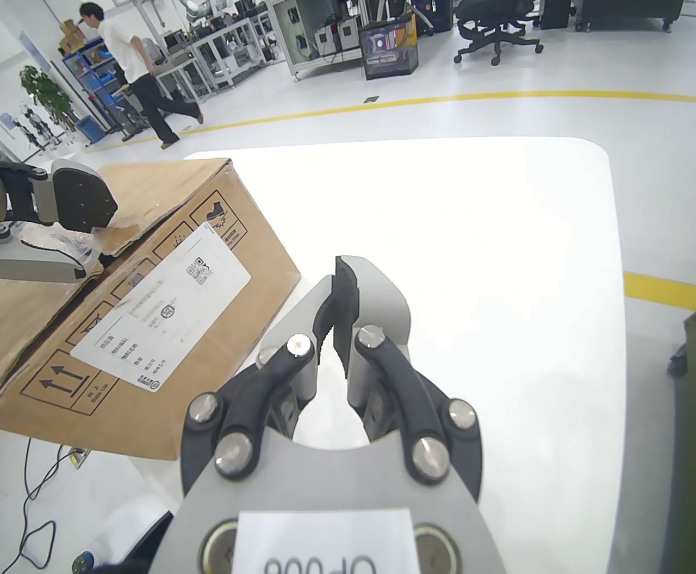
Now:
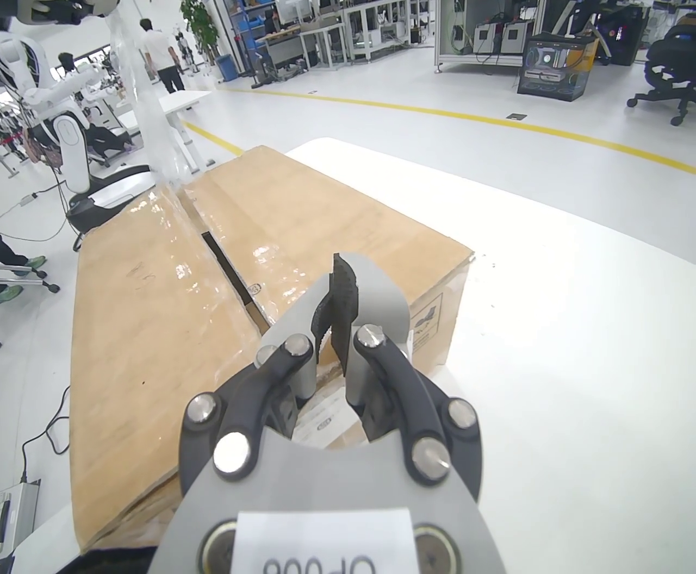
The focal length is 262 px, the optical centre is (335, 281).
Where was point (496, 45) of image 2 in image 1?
[336, 44]
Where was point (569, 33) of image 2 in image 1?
[389, 17]
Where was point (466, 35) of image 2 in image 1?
[309, 42]
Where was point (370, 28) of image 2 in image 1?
[222, 56]
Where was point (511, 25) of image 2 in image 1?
[343, 23]
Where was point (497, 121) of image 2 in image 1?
[357, 107]
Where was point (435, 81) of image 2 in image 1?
[298, 89]
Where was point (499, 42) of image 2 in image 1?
[338, 41]
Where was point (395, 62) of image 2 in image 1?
[257, 81]
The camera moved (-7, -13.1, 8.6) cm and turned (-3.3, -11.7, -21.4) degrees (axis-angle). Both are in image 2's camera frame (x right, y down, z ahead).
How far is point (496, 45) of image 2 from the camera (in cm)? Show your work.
Same point in image 1: (336, 44)
Lens distortion: too large to triangulate
Estimated depth: about 234.8 cm
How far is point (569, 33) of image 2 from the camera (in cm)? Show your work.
Same point in image 1: (389, 17)
Lens distortion: too large to triangulate
Estimated depth: about 182.9 cm
